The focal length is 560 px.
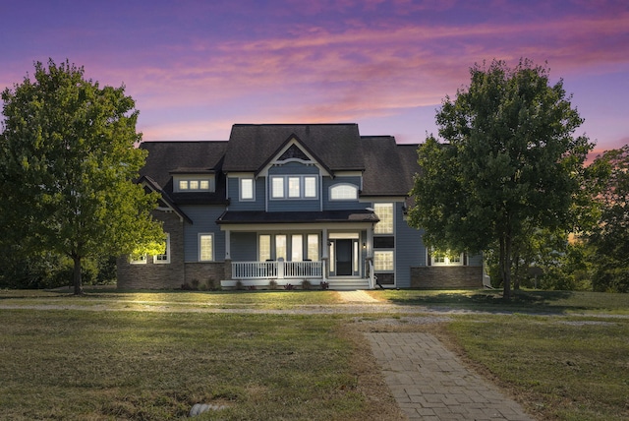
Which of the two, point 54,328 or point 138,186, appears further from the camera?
point 138,186

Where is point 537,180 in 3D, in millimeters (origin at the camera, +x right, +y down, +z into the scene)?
(9423, -1269, 23641)

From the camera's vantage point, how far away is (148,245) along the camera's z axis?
2830 cm

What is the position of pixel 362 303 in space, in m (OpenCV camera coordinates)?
(1.83, 3.57, 21.45)

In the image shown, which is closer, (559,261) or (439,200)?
(439,200)

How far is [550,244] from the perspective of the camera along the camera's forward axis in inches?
1081

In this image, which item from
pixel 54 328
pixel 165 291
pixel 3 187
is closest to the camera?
pixel 54 328

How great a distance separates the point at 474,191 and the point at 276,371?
1710cm

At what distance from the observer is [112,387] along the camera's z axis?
348 inches

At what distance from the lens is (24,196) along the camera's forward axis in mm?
24000

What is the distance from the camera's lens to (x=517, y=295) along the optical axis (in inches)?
1057

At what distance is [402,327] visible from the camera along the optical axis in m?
14.9

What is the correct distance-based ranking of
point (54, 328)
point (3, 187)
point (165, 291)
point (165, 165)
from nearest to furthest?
point (54, 328)
point (3, 187)
point (165, 291)
point (165, 165)

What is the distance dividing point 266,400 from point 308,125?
3059 centimetres

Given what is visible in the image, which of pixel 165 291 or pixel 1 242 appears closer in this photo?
pixel 1 242

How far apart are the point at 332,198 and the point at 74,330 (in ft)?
70.5

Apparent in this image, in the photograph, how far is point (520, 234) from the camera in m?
26.7

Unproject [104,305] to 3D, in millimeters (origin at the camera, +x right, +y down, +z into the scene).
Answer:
(-7191, 3250, 19141)

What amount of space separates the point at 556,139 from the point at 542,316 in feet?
30.9

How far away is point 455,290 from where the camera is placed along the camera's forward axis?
31.2 metres

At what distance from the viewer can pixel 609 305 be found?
2289 cm

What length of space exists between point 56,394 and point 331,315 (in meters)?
9.84

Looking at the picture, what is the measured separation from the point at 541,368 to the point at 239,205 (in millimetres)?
25146
